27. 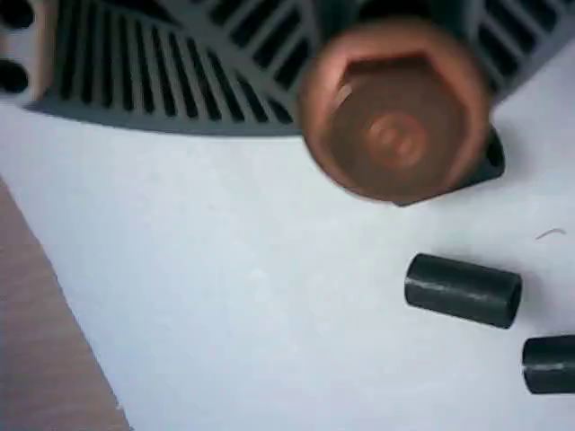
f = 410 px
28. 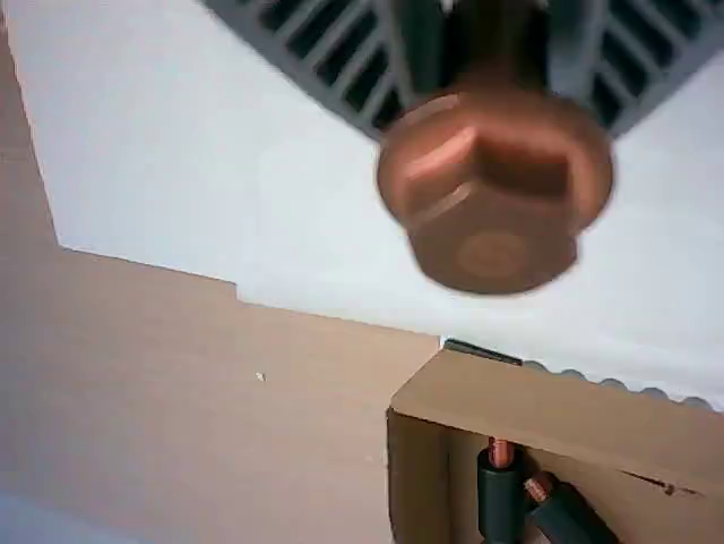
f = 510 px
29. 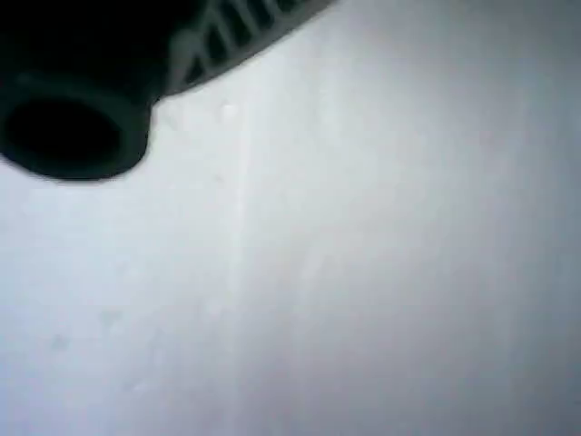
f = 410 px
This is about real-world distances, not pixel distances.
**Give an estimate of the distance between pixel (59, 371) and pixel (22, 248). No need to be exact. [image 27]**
About 7 centimeters apart.

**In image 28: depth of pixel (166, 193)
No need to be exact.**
It's roughly 33 centimeters from the lens.

